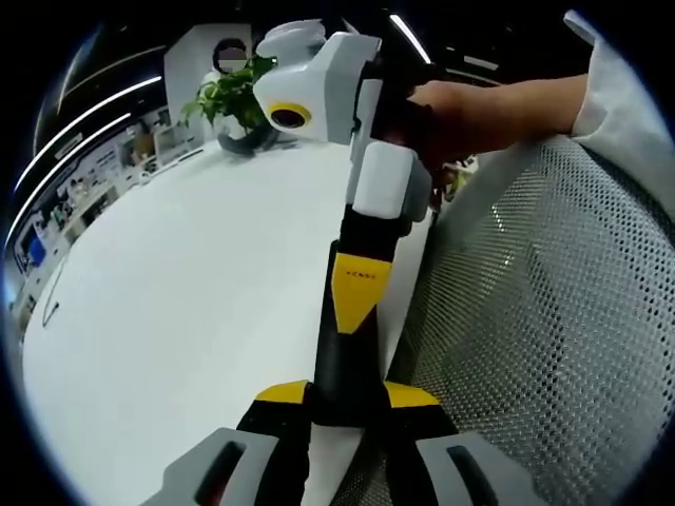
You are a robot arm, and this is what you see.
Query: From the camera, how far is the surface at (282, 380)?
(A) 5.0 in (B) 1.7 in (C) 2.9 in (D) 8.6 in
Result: A
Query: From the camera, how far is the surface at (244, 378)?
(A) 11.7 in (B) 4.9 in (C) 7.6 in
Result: B
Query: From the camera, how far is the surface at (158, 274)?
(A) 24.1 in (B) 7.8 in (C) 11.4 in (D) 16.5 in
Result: B
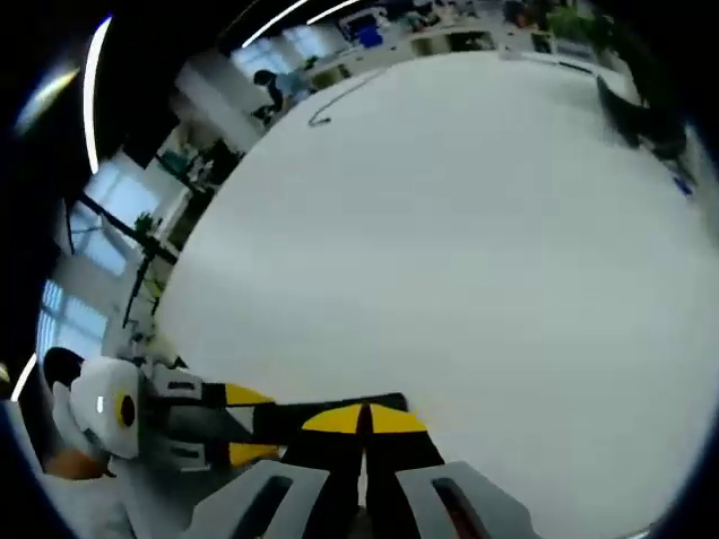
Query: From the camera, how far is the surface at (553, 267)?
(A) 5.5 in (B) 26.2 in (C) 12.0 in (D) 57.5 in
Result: A
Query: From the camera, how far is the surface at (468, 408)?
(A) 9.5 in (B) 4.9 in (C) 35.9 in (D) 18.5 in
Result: B
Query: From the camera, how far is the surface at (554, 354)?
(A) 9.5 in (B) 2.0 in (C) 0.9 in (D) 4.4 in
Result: D
